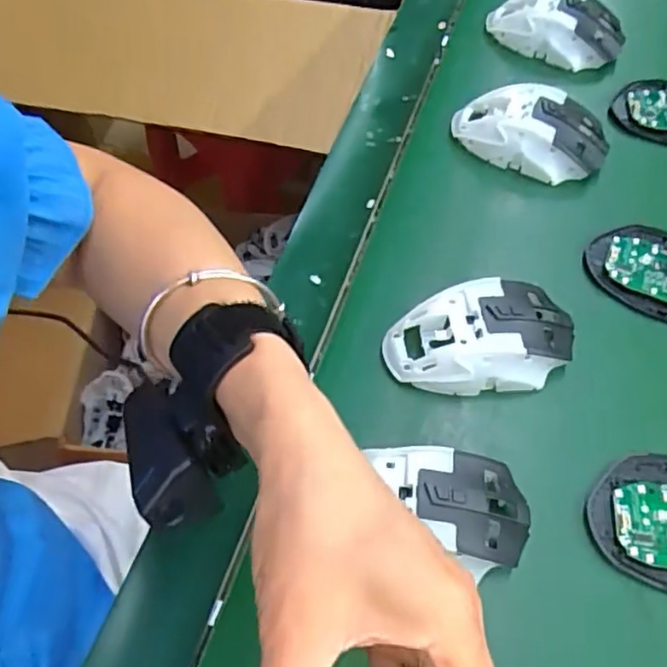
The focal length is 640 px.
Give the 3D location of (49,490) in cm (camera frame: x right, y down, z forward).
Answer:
(-21.7, 12.0, 48.7)

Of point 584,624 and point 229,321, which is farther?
point 584,624

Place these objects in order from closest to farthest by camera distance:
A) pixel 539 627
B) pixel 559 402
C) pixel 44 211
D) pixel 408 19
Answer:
pixel 44 211
pixel 539 627
pixel 559 402
pixel 408 19

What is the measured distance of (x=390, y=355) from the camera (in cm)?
40.1

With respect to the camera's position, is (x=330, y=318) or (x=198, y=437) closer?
(x=198, y=437)

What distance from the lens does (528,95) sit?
19.19 inches

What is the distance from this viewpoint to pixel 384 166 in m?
0.489

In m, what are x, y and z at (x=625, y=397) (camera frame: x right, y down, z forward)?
(0.180, 0.039, 0.395)

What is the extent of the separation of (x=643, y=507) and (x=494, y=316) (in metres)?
0.133

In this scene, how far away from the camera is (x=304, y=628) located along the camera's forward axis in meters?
0.191

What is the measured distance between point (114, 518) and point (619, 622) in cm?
34.1

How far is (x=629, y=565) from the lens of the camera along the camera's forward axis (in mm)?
340

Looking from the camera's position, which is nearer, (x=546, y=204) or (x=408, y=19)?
(x=546, y=204)

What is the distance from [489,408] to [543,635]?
0.420 feet

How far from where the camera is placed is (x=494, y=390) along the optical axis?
0.395m

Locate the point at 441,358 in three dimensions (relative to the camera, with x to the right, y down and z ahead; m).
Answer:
(0.064, 0.015, 0.379)

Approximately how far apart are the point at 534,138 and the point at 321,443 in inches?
13.60

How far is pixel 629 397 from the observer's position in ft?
1.294

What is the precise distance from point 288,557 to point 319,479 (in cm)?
2.6

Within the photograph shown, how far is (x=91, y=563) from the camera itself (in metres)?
0.440

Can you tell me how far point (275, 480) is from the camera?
21.2cm

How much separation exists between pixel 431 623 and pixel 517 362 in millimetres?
212

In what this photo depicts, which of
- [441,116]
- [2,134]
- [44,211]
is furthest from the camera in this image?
[441,116]
